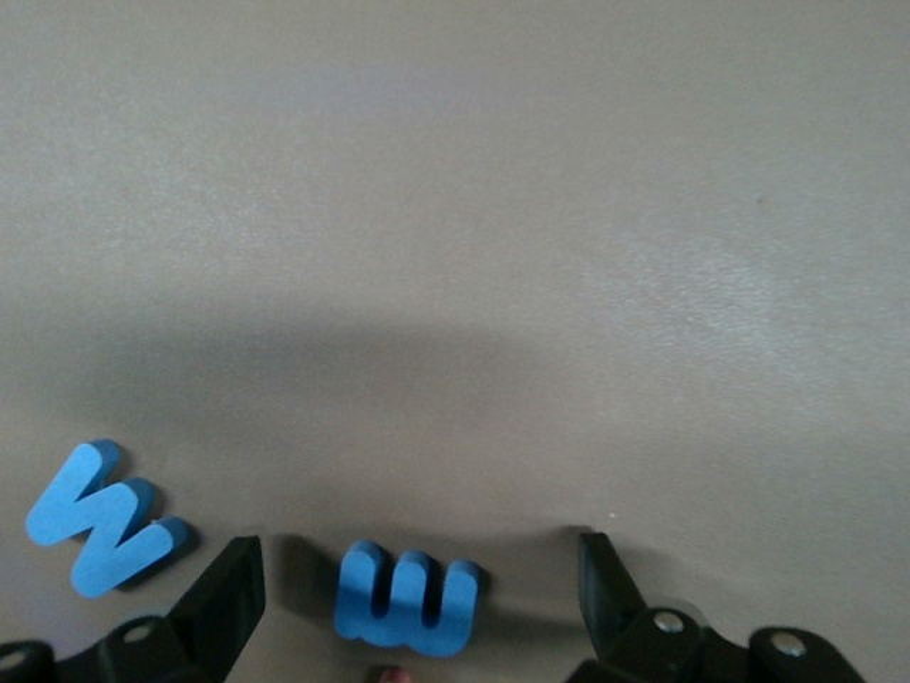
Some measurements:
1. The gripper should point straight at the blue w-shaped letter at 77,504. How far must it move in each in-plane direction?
Just 9.4 centimeters to the left and 1.7 centimeters up.
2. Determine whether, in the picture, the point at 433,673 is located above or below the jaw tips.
In the picture, the point at 433,673 is below the jaw tips.
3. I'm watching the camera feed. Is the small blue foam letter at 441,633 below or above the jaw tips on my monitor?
In the camera image, the small blue foam letter at 441,633 is below the jaw tips.
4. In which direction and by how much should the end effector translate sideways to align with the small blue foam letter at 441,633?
0.6 centimeters to the right.
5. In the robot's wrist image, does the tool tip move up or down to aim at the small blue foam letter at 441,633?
Down, in the image.
